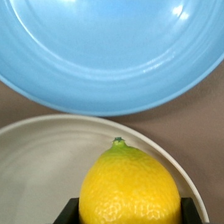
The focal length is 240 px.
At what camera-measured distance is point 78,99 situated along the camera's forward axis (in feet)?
0.500

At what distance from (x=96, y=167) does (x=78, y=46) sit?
0.260ft

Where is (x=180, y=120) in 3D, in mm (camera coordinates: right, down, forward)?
(48, 6, 164)

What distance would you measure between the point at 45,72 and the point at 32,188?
0.271 ft

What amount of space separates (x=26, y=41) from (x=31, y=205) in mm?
113

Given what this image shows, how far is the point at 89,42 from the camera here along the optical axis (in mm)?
161

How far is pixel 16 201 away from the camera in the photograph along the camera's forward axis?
0.180m

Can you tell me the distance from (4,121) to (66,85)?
0.058m

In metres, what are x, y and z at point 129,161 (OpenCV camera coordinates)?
(0.010, 0.027, 0.131)

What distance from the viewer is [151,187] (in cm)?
12.2

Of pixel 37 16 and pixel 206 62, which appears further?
pixel 37 16

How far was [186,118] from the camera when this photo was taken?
0.163m

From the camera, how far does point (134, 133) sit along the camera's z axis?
0.504 feet

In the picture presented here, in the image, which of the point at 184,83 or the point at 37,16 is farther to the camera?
the point at 37,16

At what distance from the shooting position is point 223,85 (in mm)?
157

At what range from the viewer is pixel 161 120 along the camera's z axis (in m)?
0.166

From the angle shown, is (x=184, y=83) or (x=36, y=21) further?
(x=36, y=21)

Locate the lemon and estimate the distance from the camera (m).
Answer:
(130, 208), 0.114 m
